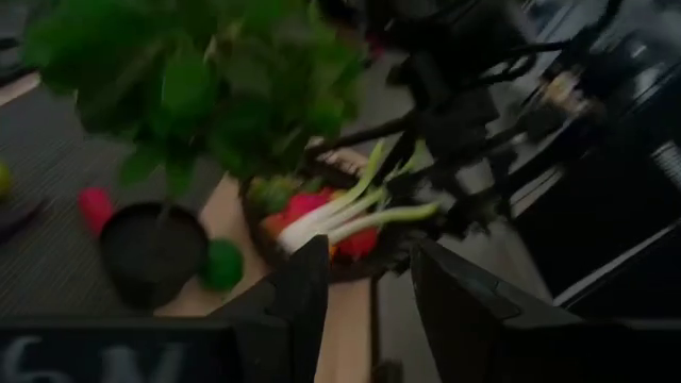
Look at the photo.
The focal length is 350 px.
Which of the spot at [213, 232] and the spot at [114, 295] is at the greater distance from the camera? the spot at [213, 232]
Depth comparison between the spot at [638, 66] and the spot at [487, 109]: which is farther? the spot at [638, 66]
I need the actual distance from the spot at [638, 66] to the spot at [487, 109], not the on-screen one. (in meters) 4.972m
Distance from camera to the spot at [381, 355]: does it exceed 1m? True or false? false
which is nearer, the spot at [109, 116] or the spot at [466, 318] the spot at [466, 318]
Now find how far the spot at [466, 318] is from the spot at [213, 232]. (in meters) 0.569m
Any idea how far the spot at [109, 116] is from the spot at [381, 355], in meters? 0.518m
